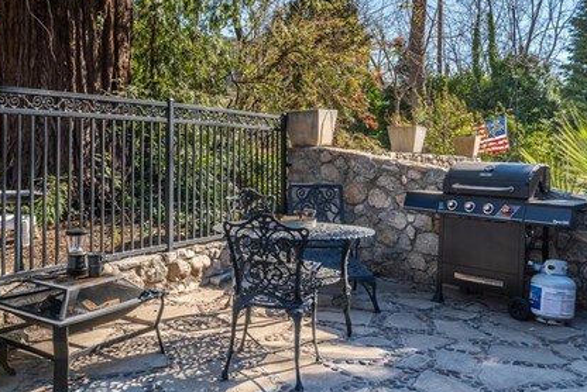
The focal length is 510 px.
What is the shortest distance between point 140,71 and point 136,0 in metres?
0.78

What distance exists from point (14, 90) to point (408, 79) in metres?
8.58

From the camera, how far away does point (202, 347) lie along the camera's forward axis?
3.22m

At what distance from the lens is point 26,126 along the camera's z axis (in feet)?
15.0

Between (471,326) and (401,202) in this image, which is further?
(401,202)

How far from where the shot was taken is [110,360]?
9.99 feet

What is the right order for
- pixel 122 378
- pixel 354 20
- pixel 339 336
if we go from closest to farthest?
pixel 122 378 → pixel 339 336 → pixel 354 20

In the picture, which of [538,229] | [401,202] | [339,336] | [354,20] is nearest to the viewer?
[339,336]

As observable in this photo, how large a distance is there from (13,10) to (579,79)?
60.5ft

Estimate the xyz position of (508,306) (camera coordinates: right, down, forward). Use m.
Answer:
(1.63, 0.83, 3.96)

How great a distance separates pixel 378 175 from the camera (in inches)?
199

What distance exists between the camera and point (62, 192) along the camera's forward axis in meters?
4.60

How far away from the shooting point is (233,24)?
19.7ft

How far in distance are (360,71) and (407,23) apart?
430 cm

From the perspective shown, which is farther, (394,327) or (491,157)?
(491,157)

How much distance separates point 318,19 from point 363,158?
104 inches

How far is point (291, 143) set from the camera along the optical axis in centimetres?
555

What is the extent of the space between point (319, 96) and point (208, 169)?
2.48m

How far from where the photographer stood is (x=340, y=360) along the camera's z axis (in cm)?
306

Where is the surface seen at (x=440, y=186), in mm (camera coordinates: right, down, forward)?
(1350, -90, 4699)

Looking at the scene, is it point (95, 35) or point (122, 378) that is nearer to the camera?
point (122, 378)

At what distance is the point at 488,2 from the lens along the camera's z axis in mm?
13984

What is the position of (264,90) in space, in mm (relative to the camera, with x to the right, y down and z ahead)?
(-364, -1326, 6367)
